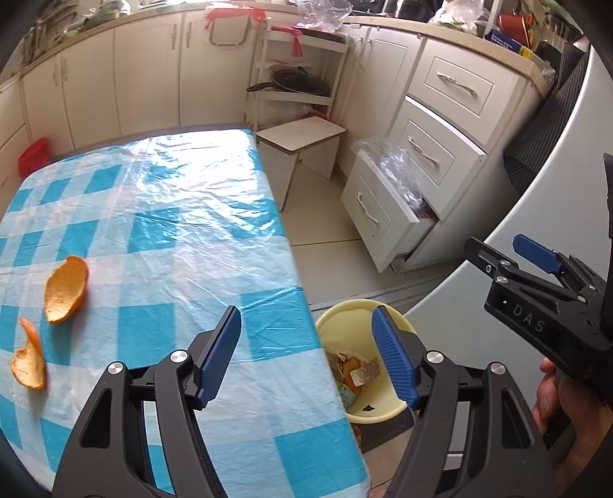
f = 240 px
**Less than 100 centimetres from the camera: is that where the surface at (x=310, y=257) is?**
Yes

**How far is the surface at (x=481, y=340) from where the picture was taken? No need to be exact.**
The camera is 31 centimetres from the surface at (x=481, y=340).

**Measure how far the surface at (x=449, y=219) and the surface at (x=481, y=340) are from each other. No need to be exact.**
Best guess: 34 centimetres.

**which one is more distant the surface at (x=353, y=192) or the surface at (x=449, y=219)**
The surface at (x=353, y=192).

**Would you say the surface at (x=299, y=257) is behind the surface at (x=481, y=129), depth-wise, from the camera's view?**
Yes

